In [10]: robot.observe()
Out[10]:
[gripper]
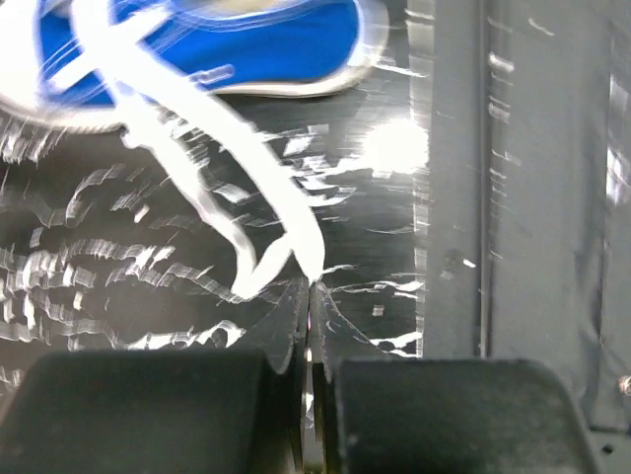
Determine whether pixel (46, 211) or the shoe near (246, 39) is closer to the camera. shoe near (246, 39)
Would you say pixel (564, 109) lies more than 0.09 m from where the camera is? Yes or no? yes
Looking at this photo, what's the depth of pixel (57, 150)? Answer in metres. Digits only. 0.284
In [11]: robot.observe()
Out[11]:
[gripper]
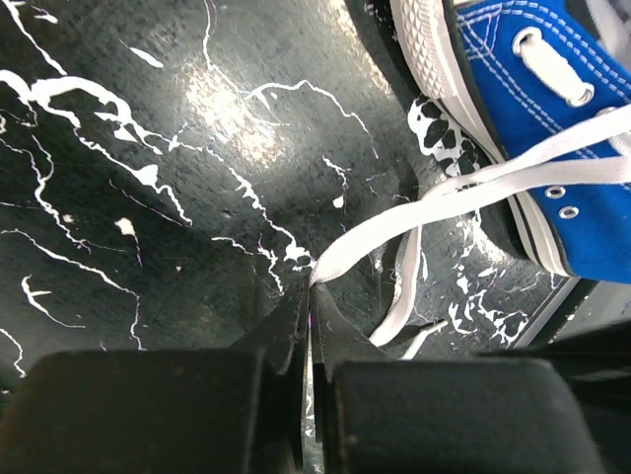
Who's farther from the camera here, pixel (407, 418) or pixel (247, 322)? pixel (247, 322)
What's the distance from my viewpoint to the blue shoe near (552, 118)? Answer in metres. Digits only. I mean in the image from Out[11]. 0.157
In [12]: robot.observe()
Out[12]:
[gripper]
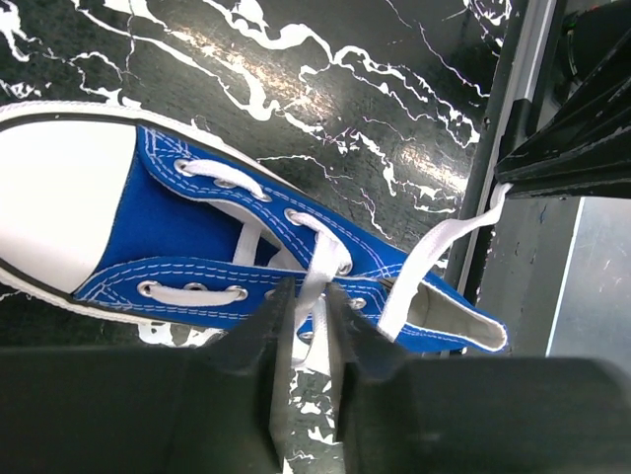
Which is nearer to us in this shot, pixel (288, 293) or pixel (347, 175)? pixel (288, 293)
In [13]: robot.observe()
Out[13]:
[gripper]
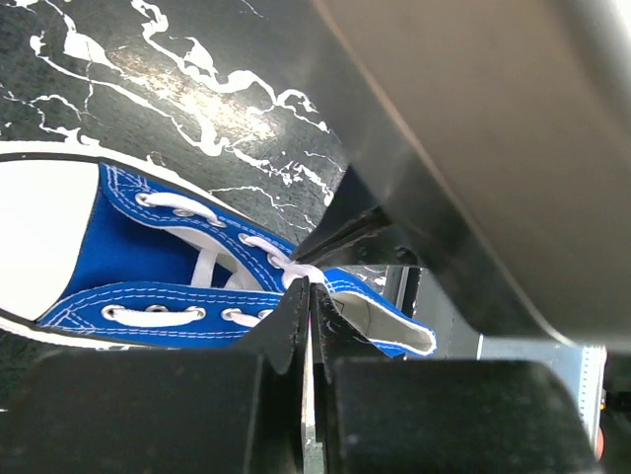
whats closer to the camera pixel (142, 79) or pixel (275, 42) pixel (142, 79)
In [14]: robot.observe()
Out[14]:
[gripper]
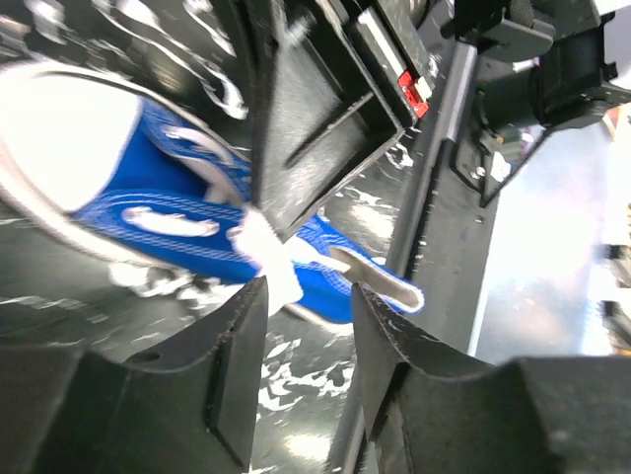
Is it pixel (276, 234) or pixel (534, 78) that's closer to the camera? pixel (276, 234)
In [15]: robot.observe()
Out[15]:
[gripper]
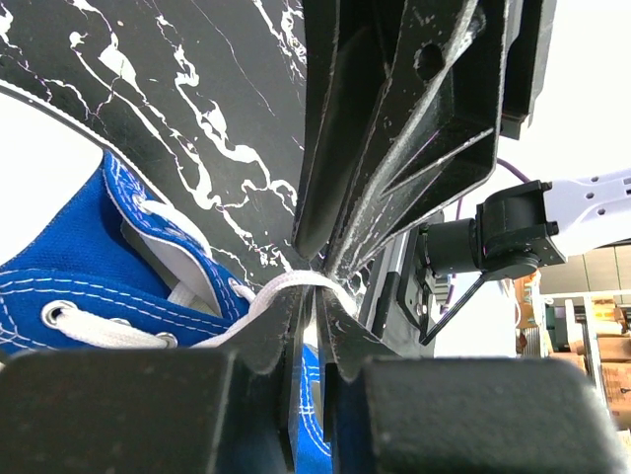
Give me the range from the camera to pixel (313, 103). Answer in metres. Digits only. 0.139
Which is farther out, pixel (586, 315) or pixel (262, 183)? pixel (586, 315)
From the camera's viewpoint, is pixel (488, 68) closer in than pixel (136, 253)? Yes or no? yes
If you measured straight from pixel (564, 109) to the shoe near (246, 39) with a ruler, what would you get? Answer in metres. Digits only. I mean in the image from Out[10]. 0.177
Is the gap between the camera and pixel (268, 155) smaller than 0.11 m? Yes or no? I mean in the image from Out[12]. no
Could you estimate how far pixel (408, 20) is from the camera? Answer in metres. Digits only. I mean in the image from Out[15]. 0.103
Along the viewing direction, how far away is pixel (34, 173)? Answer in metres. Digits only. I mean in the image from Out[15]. 0.117
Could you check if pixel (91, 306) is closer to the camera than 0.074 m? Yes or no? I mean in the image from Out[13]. no
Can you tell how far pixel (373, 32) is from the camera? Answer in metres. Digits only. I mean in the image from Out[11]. 0.160
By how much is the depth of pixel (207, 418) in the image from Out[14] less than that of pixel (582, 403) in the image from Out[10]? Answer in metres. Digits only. 0.161
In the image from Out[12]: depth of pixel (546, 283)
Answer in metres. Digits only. 0.365
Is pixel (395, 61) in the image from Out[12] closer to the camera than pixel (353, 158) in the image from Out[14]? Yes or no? no
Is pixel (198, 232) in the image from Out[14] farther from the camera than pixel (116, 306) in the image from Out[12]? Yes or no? yes
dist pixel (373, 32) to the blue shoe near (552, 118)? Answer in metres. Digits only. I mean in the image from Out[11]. 0.082
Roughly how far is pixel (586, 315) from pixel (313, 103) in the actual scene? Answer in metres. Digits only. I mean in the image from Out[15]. 4.165
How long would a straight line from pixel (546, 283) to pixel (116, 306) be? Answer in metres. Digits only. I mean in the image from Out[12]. 0.368
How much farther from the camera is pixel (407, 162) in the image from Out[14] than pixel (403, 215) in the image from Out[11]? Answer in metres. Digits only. 0.213
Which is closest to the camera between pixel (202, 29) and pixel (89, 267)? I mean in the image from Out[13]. pixel (89, 267)
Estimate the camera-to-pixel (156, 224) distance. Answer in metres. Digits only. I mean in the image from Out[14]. 0.186
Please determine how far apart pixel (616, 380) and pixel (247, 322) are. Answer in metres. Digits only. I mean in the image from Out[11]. 0.148
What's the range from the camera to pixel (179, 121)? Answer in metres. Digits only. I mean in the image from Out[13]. 0.222
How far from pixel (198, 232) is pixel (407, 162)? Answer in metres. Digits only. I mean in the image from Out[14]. 0.247
